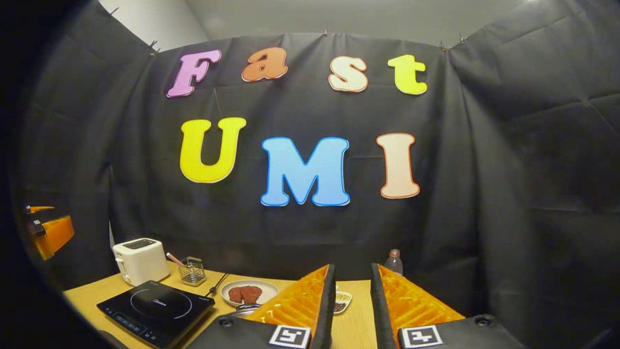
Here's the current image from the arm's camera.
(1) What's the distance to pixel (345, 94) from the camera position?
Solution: I'd estimate 99.6 cm.
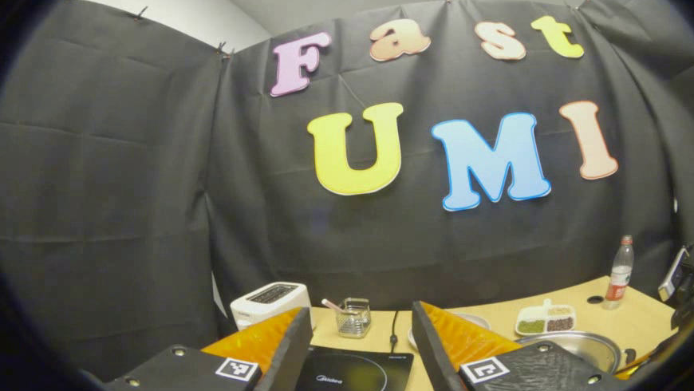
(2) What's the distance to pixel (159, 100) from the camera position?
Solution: I'd estimate 81.0 cm.
